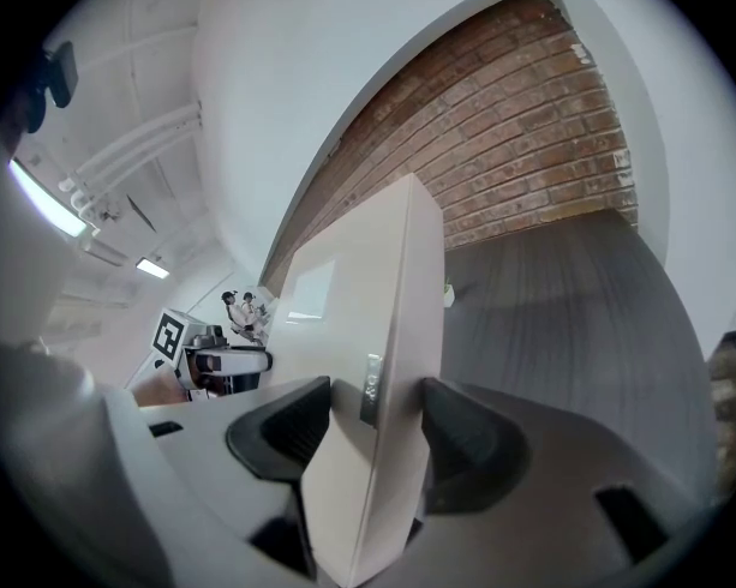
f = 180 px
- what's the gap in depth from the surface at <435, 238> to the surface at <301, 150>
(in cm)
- 53.4 centimeters.
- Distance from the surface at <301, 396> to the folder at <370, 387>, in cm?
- 3.4 centimeters.
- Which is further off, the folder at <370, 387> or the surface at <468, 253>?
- The surface at <468, 253>.
